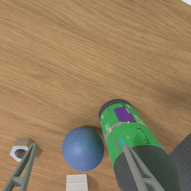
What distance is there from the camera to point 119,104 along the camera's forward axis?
0.230 meters

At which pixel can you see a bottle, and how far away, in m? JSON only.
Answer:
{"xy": [141, 141], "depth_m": 0.162}

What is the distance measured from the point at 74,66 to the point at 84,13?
6.8 centimetres

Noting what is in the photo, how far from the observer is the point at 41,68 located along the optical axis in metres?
0.207

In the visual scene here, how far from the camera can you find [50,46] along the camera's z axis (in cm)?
19.6

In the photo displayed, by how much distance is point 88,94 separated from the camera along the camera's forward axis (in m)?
0.236

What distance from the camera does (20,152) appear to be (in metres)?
0.259

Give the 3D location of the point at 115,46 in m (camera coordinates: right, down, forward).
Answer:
(0.025, -0.066, 0.211)

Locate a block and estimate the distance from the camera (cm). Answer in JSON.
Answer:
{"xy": [76, 182], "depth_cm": 29.5}

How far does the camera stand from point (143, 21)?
20.3 centimetres

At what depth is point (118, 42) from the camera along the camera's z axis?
0.209 m

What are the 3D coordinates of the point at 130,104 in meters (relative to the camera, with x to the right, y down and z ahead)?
(0.052, 0.014, 0.243)

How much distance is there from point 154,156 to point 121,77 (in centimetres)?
11.9

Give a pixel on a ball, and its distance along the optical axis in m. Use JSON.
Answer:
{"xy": [83, 148], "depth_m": 0.207}

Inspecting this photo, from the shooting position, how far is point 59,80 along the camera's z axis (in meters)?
0.219

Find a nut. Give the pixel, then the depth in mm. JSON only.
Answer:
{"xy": [20, 144], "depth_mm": 239}
